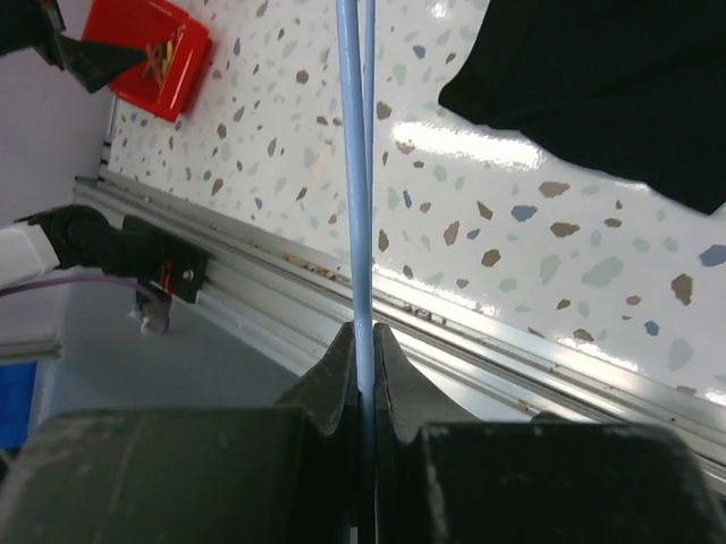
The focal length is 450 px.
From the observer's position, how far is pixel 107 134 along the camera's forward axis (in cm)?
74.6

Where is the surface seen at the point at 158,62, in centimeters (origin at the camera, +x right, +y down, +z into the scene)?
(-28.1, -28.4, 58.0)

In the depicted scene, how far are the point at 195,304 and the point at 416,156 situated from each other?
1.121 ft

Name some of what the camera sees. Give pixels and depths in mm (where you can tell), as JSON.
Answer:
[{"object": "black underwear", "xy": [613, 79], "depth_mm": 295}, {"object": "aluminium rail", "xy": [477, 329], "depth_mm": 356}, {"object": "blue wire", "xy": [354, 170]}]

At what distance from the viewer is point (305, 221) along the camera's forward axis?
46.0 centimetres

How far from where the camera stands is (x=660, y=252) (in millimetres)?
285

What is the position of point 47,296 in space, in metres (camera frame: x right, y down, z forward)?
(-0.569, 0.030, 0.772)

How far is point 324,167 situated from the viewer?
446 mm

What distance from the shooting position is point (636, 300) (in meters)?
0.29

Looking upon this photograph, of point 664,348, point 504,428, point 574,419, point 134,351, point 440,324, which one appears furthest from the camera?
point 134,351

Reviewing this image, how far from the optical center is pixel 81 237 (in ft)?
1.60

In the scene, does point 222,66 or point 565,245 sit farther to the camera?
point 222,66

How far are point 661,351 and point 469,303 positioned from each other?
135 mm

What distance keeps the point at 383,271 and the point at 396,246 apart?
0.084 ft

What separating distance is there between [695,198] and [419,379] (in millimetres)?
268

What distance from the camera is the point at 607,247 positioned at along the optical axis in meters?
0.30

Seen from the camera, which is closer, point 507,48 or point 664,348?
point 664,348

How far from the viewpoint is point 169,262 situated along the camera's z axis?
0.58 metres
